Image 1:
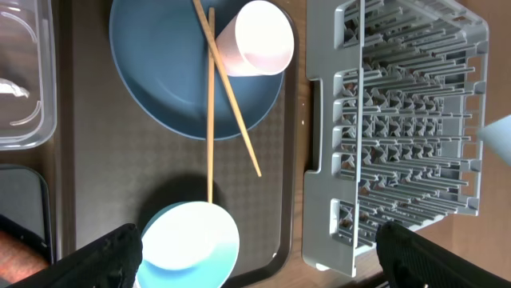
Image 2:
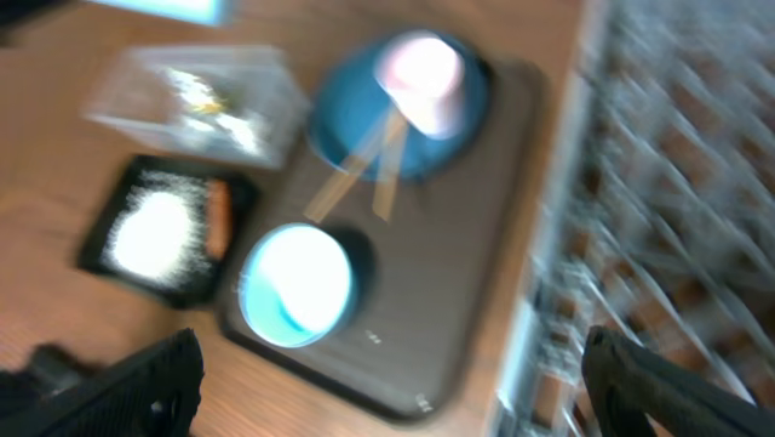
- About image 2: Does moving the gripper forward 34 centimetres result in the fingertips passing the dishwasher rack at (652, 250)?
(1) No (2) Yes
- 2
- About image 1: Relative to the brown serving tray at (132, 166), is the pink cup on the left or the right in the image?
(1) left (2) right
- 2
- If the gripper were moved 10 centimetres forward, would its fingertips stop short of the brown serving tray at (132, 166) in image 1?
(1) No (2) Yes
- 2
